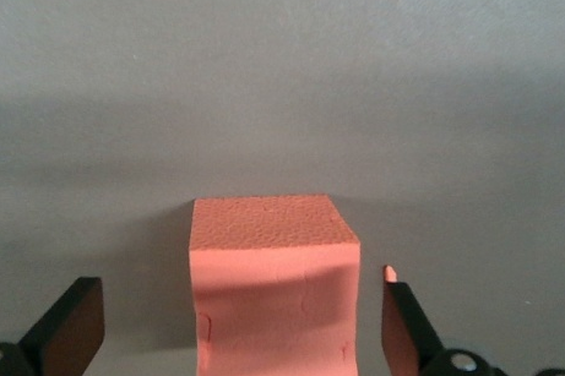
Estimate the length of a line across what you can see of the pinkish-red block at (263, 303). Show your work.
Real span: about 5.5 cm
Edge pixels: (195, 307), (355, 299)
Span in the image = sqrt((355 - 195)^2 + (307 - 299)^2) = 160 px
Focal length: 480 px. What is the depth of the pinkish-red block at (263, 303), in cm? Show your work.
Depth = focal length * real span / span in the image = 480 * 5.5 / 160 = 16.5 cm
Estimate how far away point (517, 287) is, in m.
0.238
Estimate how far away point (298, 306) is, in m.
0.163
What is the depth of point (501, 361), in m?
0.244
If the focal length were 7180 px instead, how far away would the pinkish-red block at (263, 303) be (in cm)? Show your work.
Depth = focal length * real span / span in the image = 7180 * 5.5 / 160 = 246.8 cm
